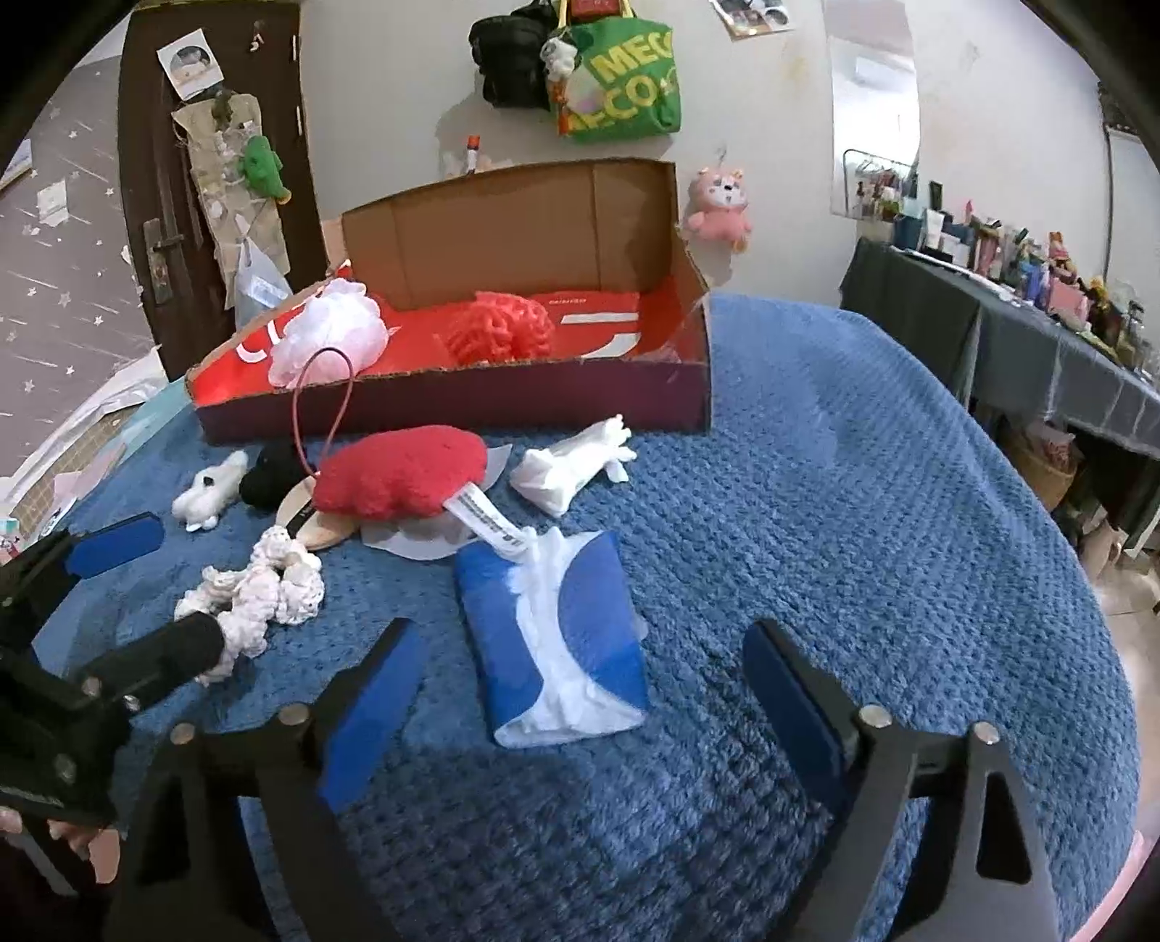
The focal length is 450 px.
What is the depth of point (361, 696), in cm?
7.4
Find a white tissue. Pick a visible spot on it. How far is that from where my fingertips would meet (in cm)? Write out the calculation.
Where the fingertips would meet: pixel (584, 625), depth ≈ 12.9 cm
White tissue: pixel (549, 475), depth ≈ 16.5 cm
Forward = object depth − fingertip depth = 16.5 − 12.9 = 3.6 cm
Right of the fingertips ≈ -1.3 cm
Down from the fingertips ≈ -4.7 cm
Straight-line distance = √(forward² + right² + down²) = √(3.6² + (-1.3)² + (-4.7)²) = 6.1 cm
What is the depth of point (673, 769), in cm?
9.6
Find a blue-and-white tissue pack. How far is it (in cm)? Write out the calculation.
Position in the image: (549, 616)
Opposite edges: (478, 651), (635, 618)
Span in the image = √((635 − 478)² + (651 − 618)²) = 160 px
Real span ≈ 4.5 cm
Depth = focal length × real span ÷ span in the image = 450 × 4.5 ÷ 160 = 12.7 cm
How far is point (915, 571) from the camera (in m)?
0.131
